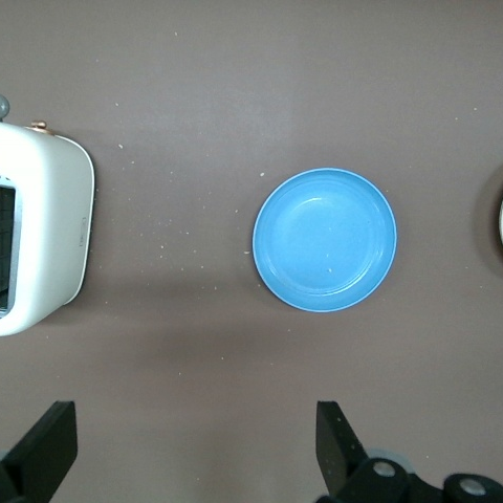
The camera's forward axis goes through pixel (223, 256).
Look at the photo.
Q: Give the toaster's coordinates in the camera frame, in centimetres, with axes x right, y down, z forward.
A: (-19.3, -7.7, 39.9)
